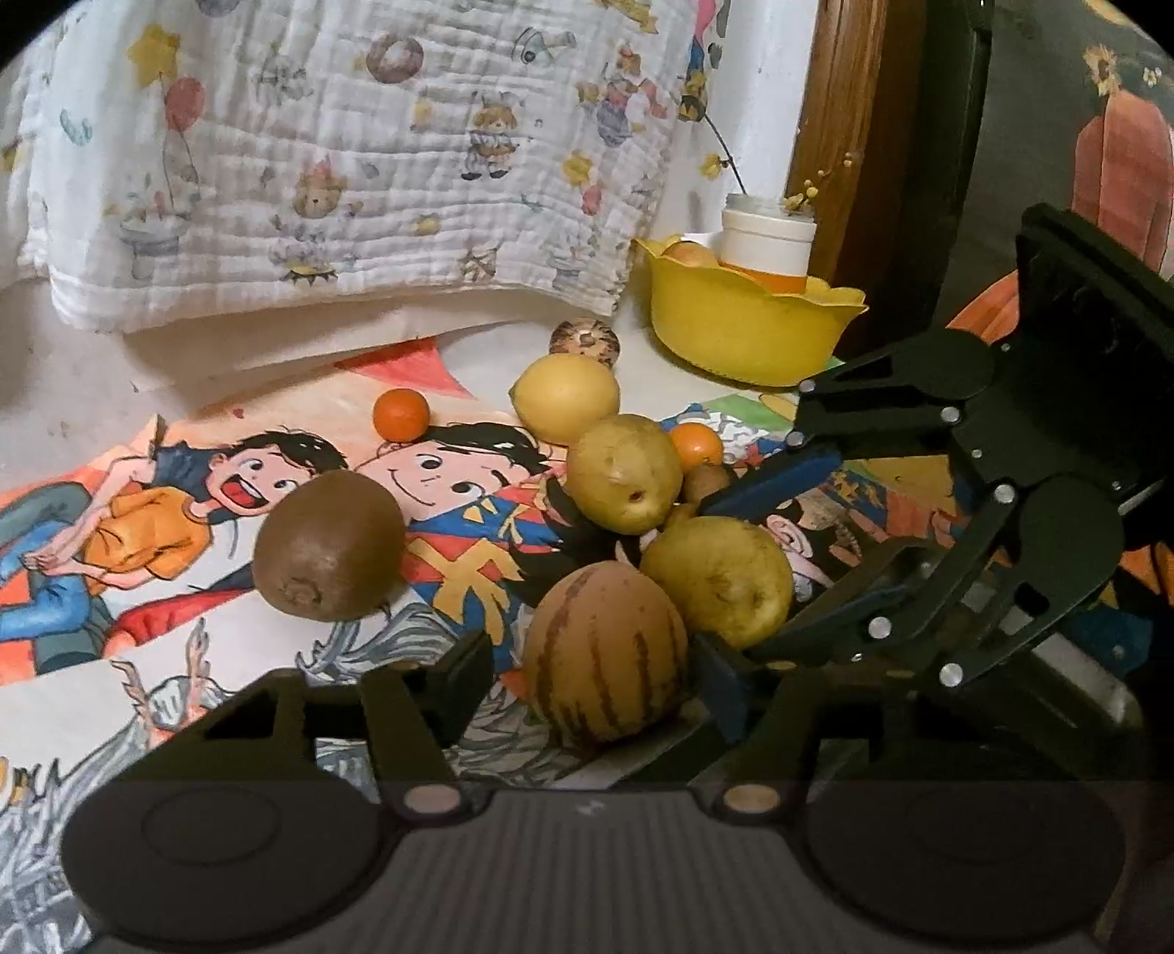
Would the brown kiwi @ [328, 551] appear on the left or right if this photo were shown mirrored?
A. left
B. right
B. right
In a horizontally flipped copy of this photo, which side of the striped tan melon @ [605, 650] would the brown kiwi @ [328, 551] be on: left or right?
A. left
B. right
B. right
